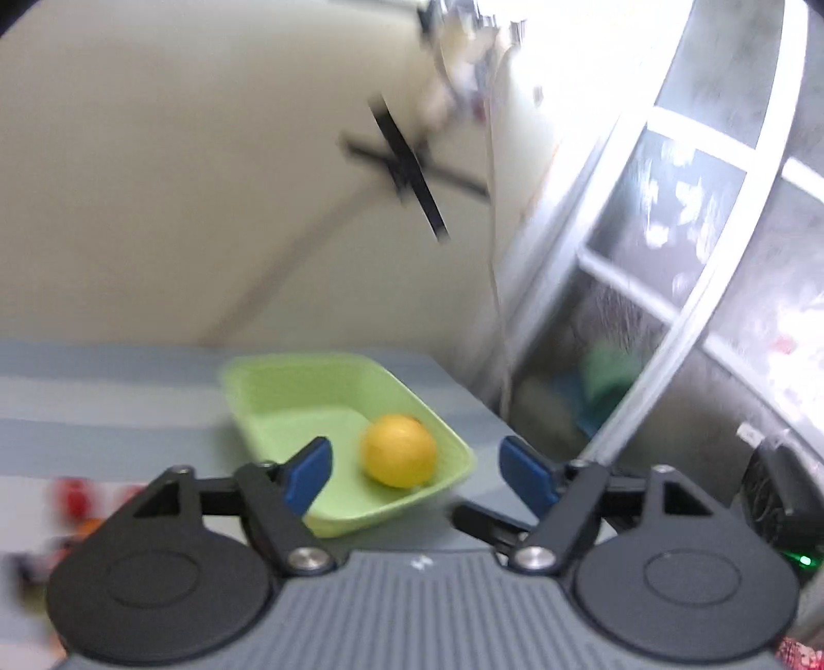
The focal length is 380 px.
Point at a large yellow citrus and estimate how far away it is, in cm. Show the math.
Position in the image: (399, 452)
Endpoints: (361, 451), (436, 451)
Span in pixels = 436 − 361 = 75 px
Actual span ≈ 6.2 cm
Depth = focal length × actual span / span in pixels = 380 × 6.2 / 75 = 31.4 cm
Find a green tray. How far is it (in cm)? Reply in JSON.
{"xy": [284, 401], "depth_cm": 34.2}
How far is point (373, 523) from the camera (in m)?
0.263
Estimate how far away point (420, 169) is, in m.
0.411
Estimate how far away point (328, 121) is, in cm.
32.4
